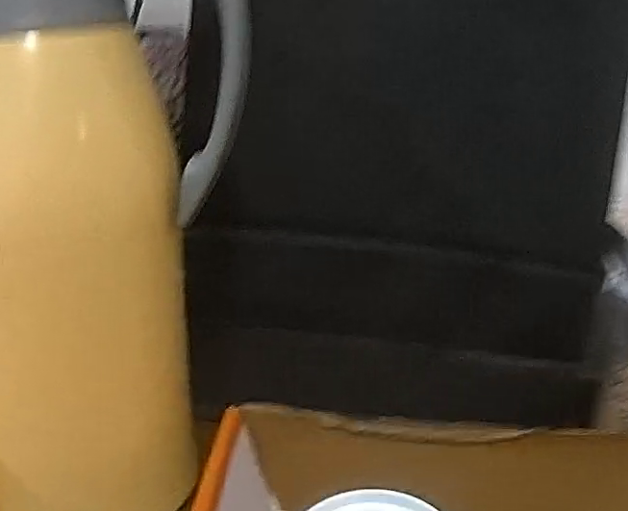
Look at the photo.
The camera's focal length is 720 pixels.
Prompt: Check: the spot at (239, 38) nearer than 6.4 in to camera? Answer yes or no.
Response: No.

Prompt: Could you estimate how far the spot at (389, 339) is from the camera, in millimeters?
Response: About 437 mm.

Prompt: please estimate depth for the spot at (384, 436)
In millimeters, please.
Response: About 341 mm.

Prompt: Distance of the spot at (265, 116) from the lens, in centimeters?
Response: About 41.3 cm.

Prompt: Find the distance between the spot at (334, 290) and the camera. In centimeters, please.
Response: About 43.3 cm.

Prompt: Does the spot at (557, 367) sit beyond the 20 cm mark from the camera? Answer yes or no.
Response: Yes.

